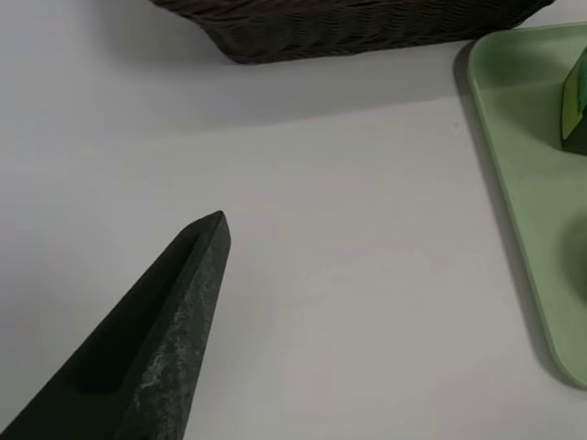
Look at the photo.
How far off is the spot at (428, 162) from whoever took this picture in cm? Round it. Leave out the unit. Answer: 36
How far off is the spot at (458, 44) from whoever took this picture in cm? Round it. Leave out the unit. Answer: 40
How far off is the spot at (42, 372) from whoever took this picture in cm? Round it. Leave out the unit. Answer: 33
